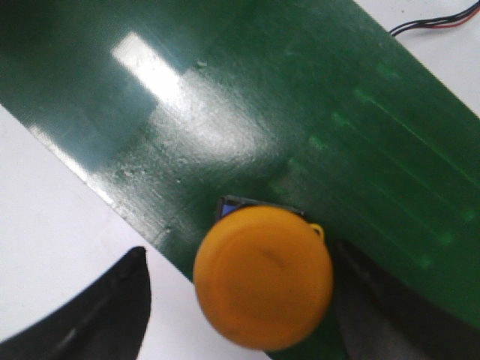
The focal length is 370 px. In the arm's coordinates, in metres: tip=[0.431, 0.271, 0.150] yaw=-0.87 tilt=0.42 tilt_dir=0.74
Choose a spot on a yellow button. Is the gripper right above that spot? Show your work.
Yellow button: at (264, 273)
Going straight down, the gripper lands at: (247, 272)
Error right in the picture: about 0.005 m
Error up in the picture: about 0.001 m
Picture right, in the arm's axes = (cos(yaw), sin(yaw)) = (cos(-0.87), sin(-0.87)) = (0.645, -0.764)
Picture up, in the arm's axes = (-sin(yaw), cos(yaw)) = (0.764, 0.645)
Move = error right * picture right + error up * picture up = 0.005 * (0.645, -0.764) + 0.001 * (0.764, 0.645) = (0.004, -0.003) m
Target = tip + move = (0.431, 0.271) + (0.004, -0.003) = (0.435, 0.268) m
Distance to move = sqrt(0.004^2 + (-0.003)^2) = 0.005 m
Lined up (within 0.02 m)? 0.005 < 0.02, so yes
